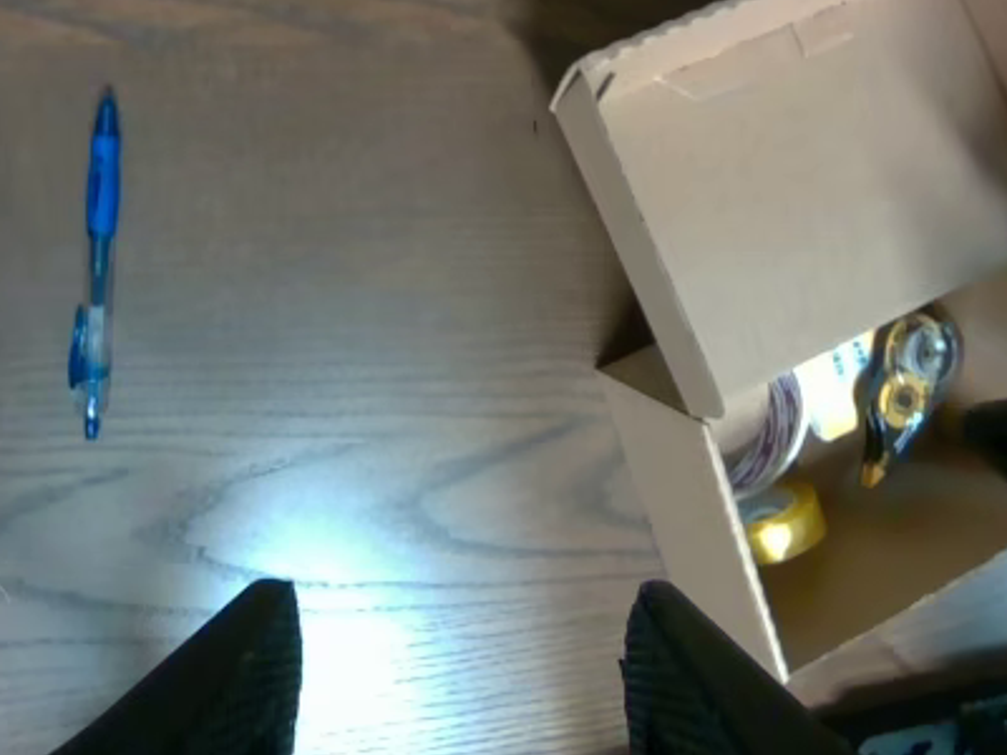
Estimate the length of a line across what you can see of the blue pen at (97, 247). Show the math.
Physical size: about 14.5 cm
Endpoints: (85, 433), (108, 92)
Size in pixels = sqrt((108 - 85)^2 + (433 - 92)^2) = 342 px
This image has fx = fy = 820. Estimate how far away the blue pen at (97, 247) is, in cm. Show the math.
Distance = focal length * physical size / size in pixels = 820 * 14.5 / 342 = 34.8 cm
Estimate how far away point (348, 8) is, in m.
0.355
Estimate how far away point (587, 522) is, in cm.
42.9
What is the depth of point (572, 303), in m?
0.405
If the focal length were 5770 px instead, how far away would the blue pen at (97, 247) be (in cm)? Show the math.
Distance = focal length * physical size / size in pixels = 5770 * 14.5 / 342 = 244.6 cm
